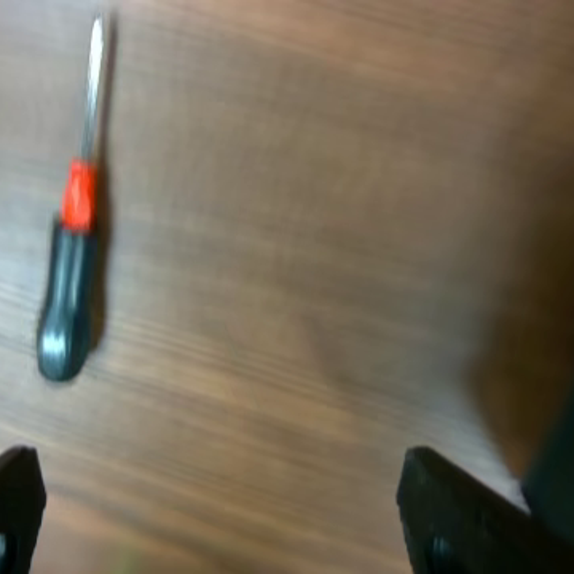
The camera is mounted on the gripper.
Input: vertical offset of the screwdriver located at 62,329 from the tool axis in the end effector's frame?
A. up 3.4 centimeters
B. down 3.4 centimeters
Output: B.
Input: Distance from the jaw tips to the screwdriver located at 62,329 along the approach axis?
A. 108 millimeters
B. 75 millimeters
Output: A.
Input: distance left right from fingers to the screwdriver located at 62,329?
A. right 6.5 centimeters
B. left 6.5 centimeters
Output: B.
